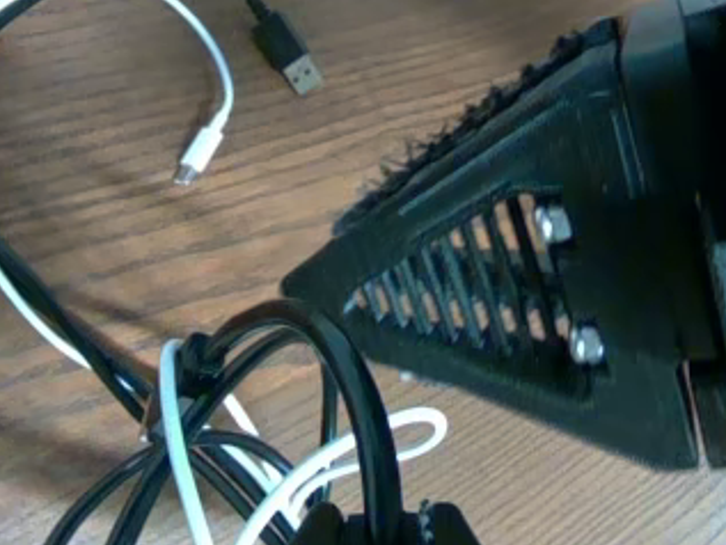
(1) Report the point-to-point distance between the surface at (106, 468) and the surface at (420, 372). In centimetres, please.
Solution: 15.1 cm.
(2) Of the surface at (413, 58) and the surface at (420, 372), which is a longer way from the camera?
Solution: The surface at (413, 58).
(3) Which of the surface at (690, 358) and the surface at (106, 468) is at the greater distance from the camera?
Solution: The surface at (106, 468).
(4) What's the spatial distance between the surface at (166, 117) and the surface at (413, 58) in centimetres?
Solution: 12.3 cm.
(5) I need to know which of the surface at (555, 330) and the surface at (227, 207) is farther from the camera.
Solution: The surface at (227, 207).
